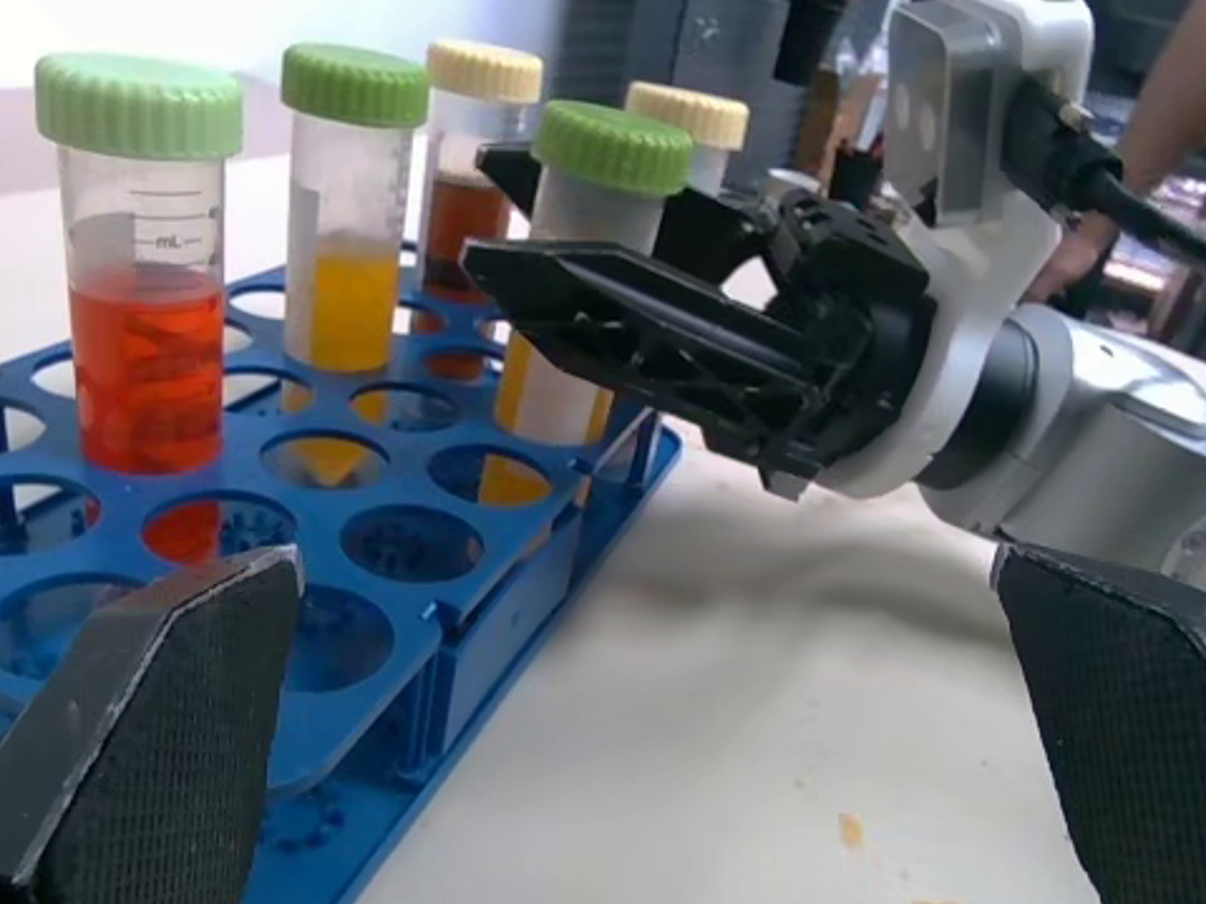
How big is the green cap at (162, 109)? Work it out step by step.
Real size ≈ 3.3 cm
Opposite edges: (36, 98), (239, 117)
Size in pixels = √((239 - 36)² + (117 - 98)²) = 204 px
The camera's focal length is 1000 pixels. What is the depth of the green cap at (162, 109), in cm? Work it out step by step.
Distance from the camera = focal length · real size / size in pixels = 1000 · 3.3 / 204 = 16.2 cm
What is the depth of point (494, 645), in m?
0.206
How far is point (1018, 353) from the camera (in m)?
0.239
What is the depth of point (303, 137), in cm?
23.0
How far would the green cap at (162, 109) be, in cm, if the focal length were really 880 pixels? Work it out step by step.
Distance from the camera = focal length · real size / size in pixels = 880 · 3.3 / 204 = 14.2 cm
